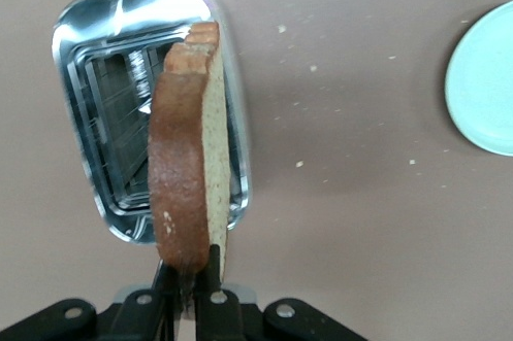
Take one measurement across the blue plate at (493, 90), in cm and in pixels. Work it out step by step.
Physical size ≈ 17.8 cm
Opposite edges: (493, 10), (493, 151)
Size in pixels = 151 - 10 = 141 px
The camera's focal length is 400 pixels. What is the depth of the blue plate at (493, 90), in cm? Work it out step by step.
Distance from the camera = focal length × physical size / size in pixels = 400 × 17.8 / 141 = 50.5 cm
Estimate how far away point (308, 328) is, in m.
0.102
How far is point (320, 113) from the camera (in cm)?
53.3
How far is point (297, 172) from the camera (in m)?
0.555
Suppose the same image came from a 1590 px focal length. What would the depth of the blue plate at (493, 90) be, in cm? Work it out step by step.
Distance from the camera = focal length × physical size / size in pixels = 1590 × 17.8 / 141 = 200.7 cm
